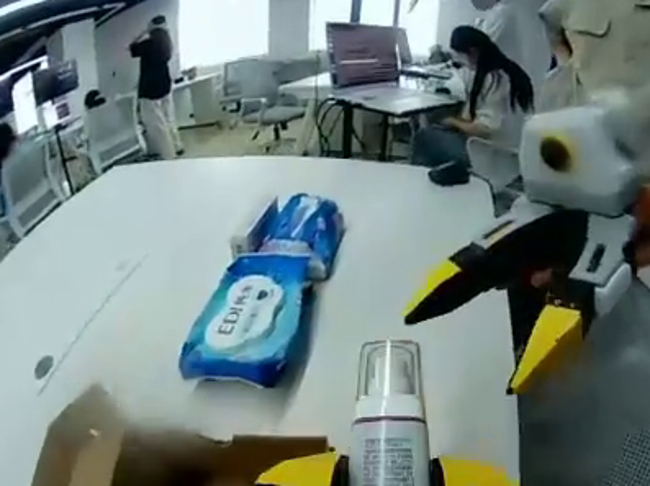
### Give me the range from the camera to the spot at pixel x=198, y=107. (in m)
4.0

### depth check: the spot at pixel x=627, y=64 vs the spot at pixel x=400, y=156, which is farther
spot at pixel x=400, y=156

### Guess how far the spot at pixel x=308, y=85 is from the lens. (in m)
2.1

